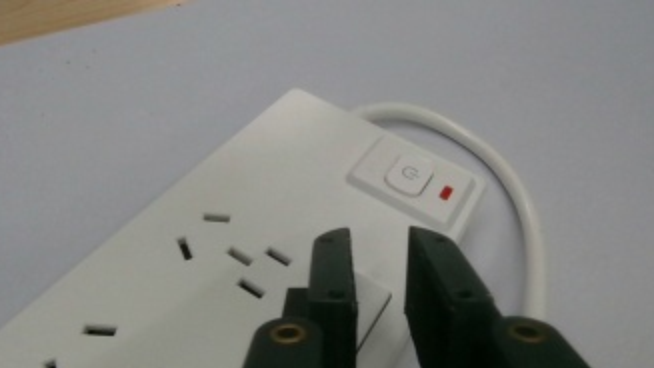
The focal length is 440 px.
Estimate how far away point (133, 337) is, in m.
0.11
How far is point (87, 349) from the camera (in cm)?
10.4
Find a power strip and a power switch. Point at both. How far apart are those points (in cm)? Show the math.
Power strip: pixel (145, 323), depth ≈ 11.0 cm
Power switch: pixel (409, 175), depth ≈ 14.7 cm
Difference in the image plane ≈ 8.5 cm
Depth difference = 14.7 − 11.0 = 3.7 cm
Distance = √(difference in the image plane² + depth difference²) = √(8.5² + 3.7²) = 9.3 cm
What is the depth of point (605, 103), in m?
0.23
